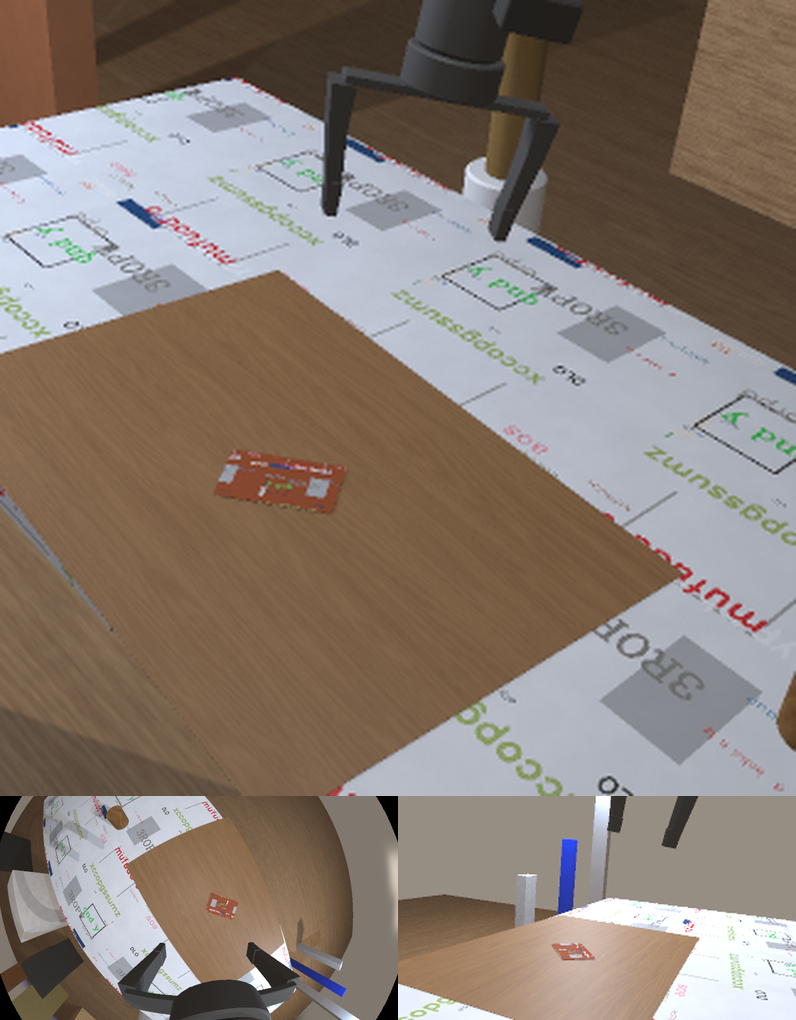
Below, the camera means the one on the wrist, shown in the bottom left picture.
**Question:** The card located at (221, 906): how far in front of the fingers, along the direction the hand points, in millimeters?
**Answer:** 199 millimeters

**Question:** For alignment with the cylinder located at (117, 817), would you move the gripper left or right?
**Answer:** left

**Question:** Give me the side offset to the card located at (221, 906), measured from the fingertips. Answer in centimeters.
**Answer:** 5.4 centimeters to the right

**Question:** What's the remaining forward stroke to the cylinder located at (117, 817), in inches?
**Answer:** 4.3 inches

